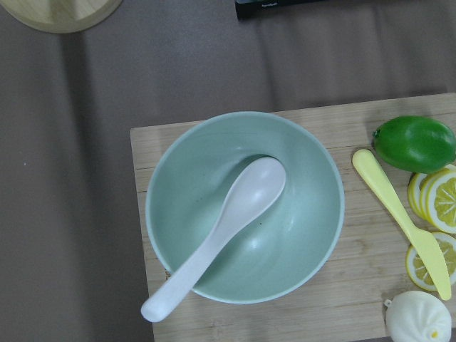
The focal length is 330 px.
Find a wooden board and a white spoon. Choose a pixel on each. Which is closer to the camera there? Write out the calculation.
Wooden board: pixel (338, 306), depth ≈ 33.2 cm
White spoon: pixel (258, 185), depth ≈ 26.0 cm
Comparison: 26.0 < 33.2
Answer: white spoon
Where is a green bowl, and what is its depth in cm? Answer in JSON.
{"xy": [283, 247], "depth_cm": 26.6}
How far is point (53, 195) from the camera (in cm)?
33.7
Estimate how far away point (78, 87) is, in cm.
33.7
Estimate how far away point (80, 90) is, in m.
0.337
